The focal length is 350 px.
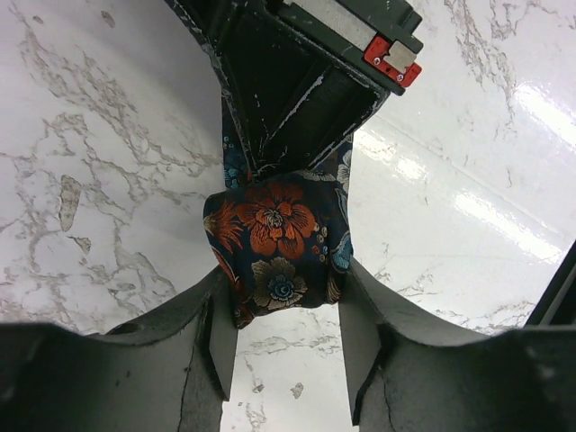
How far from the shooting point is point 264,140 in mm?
150

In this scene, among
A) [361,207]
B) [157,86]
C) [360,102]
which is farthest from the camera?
[361,207]

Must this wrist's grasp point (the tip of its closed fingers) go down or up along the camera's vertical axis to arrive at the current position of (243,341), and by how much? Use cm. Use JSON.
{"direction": "down", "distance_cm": 5.4}

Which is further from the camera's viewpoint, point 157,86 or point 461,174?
point 461,174

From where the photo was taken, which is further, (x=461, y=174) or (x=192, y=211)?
(x=461, y=174)

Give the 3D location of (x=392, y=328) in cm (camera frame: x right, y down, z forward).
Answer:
(2.1, 2.3, 7.3)

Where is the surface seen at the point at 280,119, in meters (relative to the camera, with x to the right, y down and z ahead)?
(-0.005, -0.040, 0.142)

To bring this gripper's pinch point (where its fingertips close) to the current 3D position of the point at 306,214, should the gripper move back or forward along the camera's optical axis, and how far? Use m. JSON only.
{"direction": "back", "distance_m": 0.023}

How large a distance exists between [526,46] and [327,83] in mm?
160

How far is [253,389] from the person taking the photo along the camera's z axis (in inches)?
8.37

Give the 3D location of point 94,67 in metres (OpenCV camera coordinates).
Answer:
(-0.091, -0.068, 0.159)

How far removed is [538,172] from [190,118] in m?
0.222

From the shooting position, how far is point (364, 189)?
20.3cm

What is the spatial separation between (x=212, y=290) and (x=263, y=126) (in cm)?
7.4

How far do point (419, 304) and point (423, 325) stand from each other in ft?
0.548

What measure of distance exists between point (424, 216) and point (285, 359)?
122 mm

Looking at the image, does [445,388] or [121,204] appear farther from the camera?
[121,204]

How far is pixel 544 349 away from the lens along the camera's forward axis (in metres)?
0.033

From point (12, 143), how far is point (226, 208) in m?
0.112

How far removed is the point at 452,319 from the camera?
238mm

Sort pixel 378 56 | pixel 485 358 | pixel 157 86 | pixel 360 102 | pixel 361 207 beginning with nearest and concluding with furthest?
pixel 485 358 < pixel 378 56 < pixel 360 102 < pixel 157 86 < pixel 361 207

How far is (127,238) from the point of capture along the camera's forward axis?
6.99 inches

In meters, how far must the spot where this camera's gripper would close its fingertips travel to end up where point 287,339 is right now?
0.083

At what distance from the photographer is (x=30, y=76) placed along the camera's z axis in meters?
0.154

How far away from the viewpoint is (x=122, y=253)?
0.179 meters

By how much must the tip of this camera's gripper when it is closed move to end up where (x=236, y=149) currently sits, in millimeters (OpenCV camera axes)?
(-27, -52, 28)

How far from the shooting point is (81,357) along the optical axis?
4.2 cm
